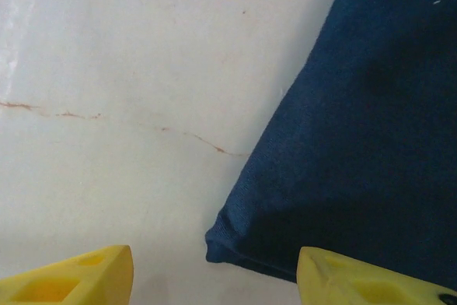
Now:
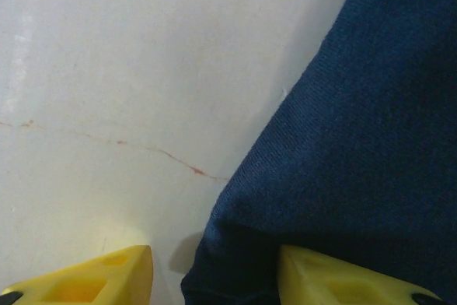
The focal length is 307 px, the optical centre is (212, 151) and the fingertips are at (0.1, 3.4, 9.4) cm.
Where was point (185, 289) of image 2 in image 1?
[207, 238]
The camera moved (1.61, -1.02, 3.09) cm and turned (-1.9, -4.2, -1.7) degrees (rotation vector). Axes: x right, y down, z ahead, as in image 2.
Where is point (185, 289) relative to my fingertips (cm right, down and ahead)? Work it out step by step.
In image 1: (207, 238)
Lens distortion: small
Without the rotation = (207, 238) rotated by (1.9, 4.2, 1.7) degrees = (227, 227)
Parallax in y = 227 - 289 = -62 px
Pixels from centre = 227 - 151 = 76 px
Depth = (focal length * move down - pixels from centre * move ahead) / parallax = (307 * (-1.02) - 76 * 3.09) / (-62) = (-313.14 - 234.84) / (-62) = -547.98 / (-62) = 8.8 cm
Right of the camera = (x - centre x) * depth / focal length = (185 - 212) * 8.8 / 307 = -0.8 cm
Down from the camera = (y - centre y) * depth / focal length = (289 - 151) * 8.8 / 307 = 4.0 cm
From the fingertips = (right, down, depth) - fingertips = (-0.8, 4.0, 8.8) - (0.1, 3.4, 9.4) = (-0.9, 0.6, -0.6) cm
Between the fingers? yes
